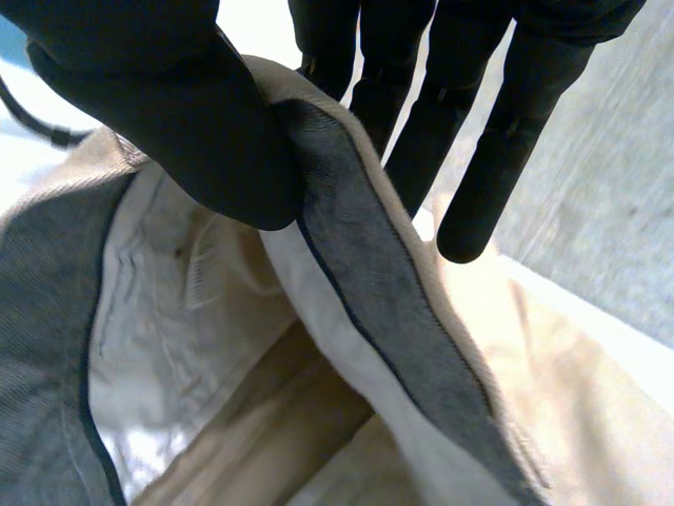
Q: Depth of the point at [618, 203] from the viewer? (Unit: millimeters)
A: I'd say 609 millimeters.
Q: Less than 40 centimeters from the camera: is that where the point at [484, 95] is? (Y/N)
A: N
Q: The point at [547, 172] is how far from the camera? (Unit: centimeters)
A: I'd estimate 66.6 centimeters.
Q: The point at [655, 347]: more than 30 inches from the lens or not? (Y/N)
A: N
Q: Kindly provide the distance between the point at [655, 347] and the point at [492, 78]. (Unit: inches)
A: 18.9 inches or so.
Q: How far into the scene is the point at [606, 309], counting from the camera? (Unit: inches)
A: 24.7 inches, roughly.
